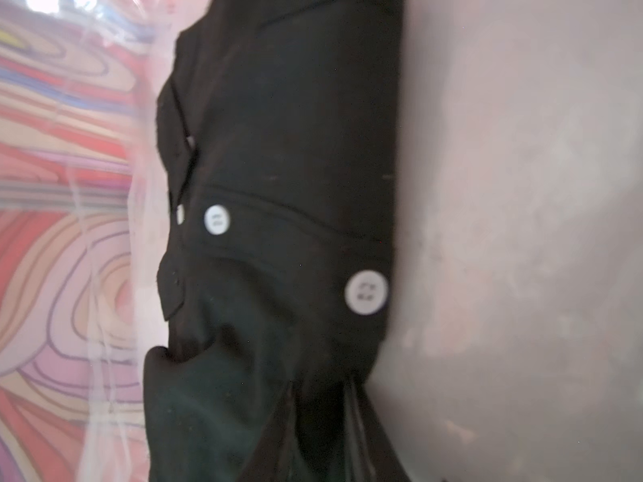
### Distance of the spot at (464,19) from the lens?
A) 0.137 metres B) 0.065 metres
B

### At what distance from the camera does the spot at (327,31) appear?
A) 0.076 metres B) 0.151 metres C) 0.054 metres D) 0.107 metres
A

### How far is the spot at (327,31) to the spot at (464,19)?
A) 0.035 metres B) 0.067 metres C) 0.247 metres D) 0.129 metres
A

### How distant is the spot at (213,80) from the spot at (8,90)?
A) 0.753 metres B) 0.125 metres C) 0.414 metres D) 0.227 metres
C

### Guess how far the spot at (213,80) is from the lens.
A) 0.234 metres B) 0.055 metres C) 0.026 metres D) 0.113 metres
D

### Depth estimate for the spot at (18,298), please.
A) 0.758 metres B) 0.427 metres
B

